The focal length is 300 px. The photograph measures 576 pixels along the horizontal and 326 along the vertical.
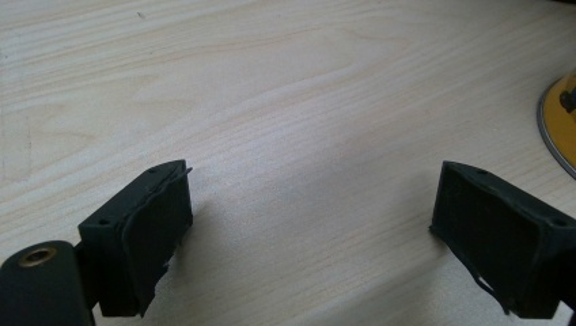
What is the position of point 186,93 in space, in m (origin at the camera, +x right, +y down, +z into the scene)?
(-0.045, -0.031, 0.129)

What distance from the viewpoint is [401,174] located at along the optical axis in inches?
4.39

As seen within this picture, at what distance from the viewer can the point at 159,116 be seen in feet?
0.41

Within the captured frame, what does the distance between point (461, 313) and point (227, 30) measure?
0.15 metres

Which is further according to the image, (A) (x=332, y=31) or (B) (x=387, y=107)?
(A) (x=332, y=31)

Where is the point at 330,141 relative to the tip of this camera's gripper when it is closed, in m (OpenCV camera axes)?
(0.007, -0.016, 0.004)

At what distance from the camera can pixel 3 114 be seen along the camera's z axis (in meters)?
0.12

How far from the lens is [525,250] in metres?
0.06

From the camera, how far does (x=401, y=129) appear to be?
0.396 feet

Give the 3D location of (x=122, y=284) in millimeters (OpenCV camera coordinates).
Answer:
(-34, 25, 61)

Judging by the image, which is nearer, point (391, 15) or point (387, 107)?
point (387, 107)

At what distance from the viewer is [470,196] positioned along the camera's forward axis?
76mm

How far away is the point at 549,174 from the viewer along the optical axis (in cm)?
11.1

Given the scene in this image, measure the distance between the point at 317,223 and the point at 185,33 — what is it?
0.12 meters

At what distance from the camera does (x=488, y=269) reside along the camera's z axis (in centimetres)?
7.0

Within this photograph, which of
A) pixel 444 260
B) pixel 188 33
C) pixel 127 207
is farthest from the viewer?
pixel 188 33

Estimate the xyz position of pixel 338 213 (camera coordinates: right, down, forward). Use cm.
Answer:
(1.8, 1.8, 10.4)

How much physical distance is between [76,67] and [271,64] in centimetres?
9.0

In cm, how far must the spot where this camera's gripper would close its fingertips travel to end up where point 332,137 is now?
2.0

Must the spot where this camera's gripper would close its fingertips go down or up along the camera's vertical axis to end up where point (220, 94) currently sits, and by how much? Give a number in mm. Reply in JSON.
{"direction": "up", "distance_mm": 38}

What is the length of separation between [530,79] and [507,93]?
1.5 cm

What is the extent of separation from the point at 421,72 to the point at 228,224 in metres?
0.11

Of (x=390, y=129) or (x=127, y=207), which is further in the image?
(x=390, y=129)

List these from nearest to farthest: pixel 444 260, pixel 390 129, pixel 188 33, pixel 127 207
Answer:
1. pixel 127 207
2. pixel 444 260
3. pixel 390 129
4. pixel 188 33

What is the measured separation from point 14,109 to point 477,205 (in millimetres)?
175

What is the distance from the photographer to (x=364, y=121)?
0.12m

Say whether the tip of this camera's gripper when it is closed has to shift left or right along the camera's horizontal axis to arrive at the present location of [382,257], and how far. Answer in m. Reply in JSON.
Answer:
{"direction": "right", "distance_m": 0.022}
